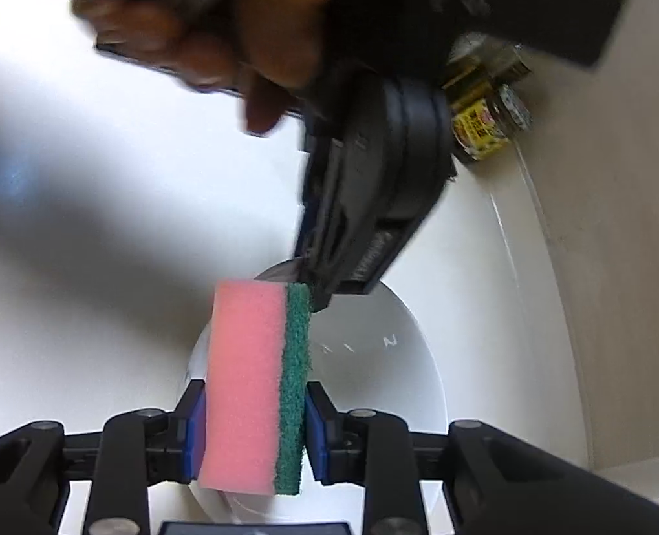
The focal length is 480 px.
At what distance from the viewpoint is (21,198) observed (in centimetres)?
23.1

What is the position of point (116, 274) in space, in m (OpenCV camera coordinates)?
(-0.120, 0.004, 0.257)

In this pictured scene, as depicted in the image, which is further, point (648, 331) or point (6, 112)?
point (648, 331)

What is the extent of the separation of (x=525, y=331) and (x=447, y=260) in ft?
0.546

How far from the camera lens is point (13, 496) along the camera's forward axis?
5.4 centimetres

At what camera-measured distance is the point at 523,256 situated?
1.919 feet

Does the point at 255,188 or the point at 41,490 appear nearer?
the point at 41,490

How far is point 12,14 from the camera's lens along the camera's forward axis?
0.841ft

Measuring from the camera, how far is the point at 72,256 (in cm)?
24.2

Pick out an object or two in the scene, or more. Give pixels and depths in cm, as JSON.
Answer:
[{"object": "bowl", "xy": [373, 376], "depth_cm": 30.8}]

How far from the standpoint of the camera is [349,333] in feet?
1.028

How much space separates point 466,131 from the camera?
0.587m

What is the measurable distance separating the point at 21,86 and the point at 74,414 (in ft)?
0.676

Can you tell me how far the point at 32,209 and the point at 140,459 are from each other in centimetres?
21.6

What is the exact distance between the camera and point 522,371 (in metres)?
0.530

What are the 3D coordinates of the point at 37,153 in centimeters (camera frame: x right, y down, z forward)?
(-17.0, -7.0, 24.5)

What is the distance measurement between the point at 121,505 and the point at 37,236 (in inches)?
8.70

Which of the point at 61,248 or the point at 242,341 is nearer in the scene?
the point at 242,341
